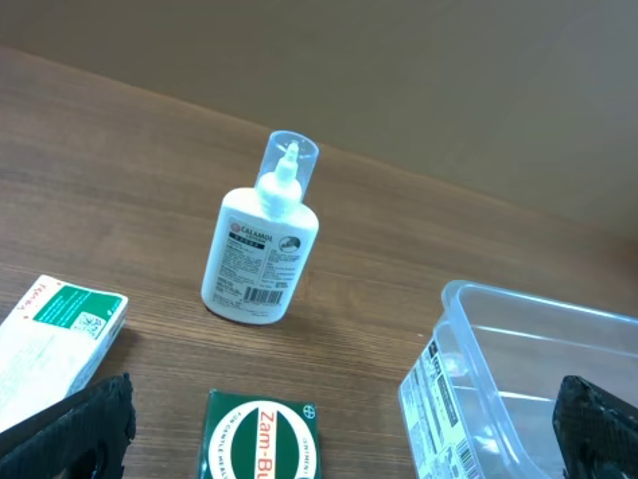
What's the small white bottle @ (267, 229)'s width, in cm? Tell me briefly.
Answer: The breadth of the small white bottle @ (267, 229) is about 6.1 centimetres.
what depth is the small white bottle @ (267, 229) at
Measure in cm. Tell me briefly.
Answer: The depth of the small white bottle @ (267, 229) is 26.4 centimetres.
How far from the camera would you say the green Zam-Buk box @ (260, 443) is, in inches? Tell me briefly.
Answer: The depth of the green Zam-Buk box @ (260, 443) is 8.7 inches.
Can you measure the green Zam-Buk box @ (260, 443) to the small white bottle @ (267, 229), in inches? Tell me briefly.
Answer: Going straight from the green Zam-Buk box @ (260, 443) to the small white bottle @ (267, 229) covers 4.7 inches.
